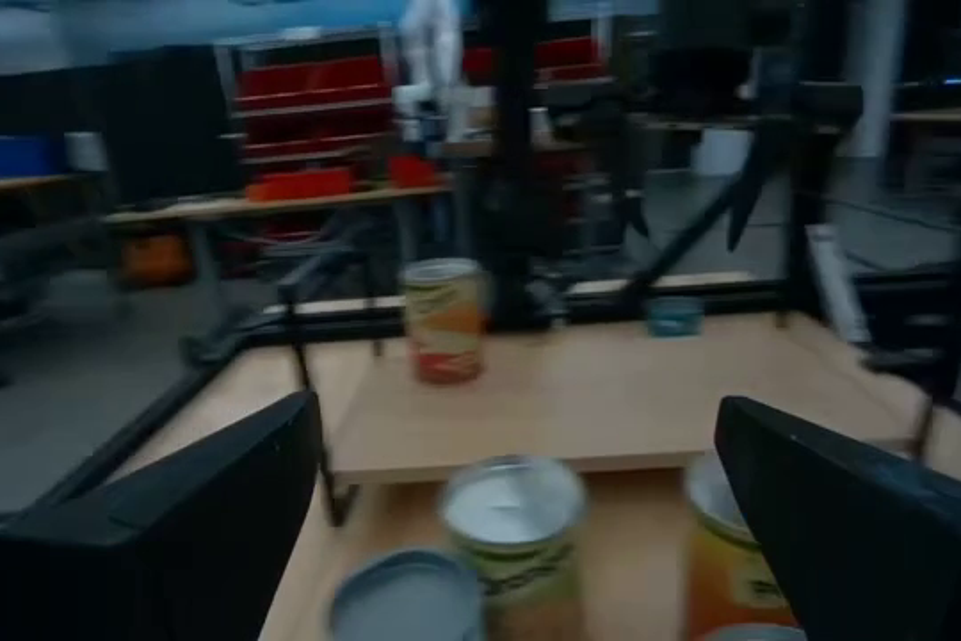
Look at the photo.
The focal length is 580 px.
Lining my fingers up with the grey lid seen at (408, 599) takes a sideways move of 4.1 centimetres to the left.
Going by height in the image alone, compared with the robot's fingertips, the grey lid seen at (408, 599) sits lower.
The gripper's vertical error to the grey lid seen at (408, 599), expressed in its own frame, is 13.6 centimetres down.
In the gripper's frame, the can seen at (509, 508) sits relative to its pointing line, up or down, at 11.5 centimetres down.
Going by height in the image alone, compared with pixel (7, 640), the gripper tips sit higher.
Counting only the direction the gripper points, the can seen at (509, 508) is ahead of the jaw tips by 12.6 centimetres.
